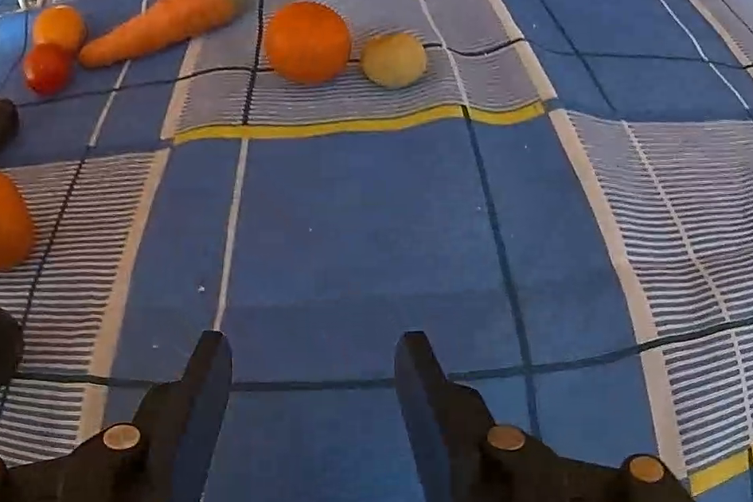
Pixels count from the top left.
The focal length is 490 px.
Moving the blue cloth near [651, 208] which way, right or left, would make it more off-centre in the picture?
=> Right.
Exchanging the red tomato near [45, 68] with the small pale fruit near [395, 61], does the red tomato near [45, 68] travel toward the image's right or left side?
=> Right.
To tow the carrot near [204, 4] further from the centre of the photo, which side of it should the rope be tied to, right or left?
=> Left.
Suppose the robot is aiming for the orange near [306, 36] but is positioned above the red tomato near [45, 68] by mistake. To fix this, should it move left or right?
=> Right.
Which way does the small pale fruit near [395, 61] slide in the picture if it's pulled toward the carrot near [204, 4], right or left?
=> Left.
